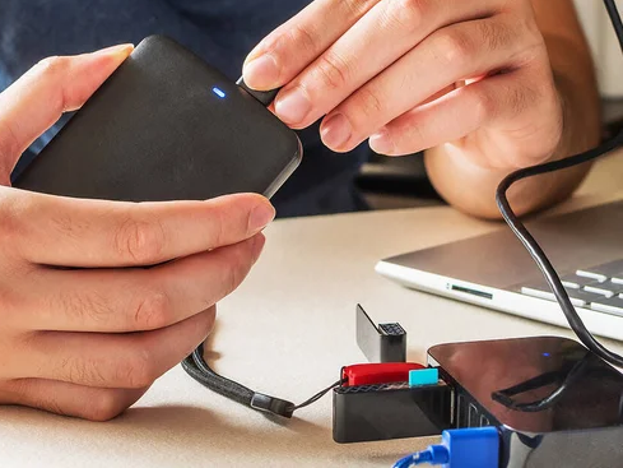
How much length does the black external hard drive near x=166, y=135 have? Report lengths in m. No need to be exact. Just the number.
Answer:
0.12
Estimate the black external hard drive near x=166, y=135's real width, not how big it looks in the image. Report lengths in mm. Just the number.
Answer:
72
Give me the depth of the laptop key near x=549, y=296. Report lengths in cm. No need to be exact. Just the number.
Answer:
68
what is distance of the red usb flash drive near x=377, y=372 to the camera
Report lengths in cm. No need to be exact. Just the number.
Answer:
57
